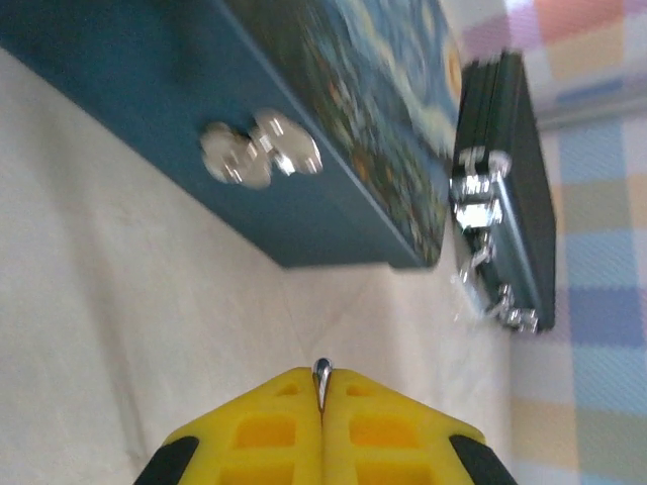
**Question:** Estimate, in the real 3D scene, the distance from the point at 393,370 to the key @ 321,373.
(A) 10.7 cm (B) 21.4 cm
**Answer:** B

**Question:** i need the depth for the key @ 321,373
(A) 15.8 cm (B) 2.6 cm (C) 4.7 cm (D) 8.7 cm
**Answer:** D

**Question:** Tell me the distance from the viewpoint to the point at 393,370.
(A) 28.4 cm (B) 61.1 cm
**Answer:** A

